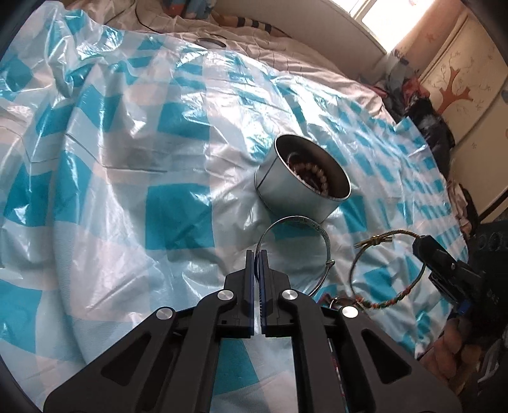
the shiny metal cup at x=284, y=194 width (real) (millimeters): 84
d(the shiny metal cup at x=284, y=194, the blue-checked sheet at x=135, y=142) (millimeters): 148
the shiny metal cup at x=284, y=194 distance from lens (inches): 7
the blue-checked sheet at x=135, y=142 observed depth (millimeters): 150
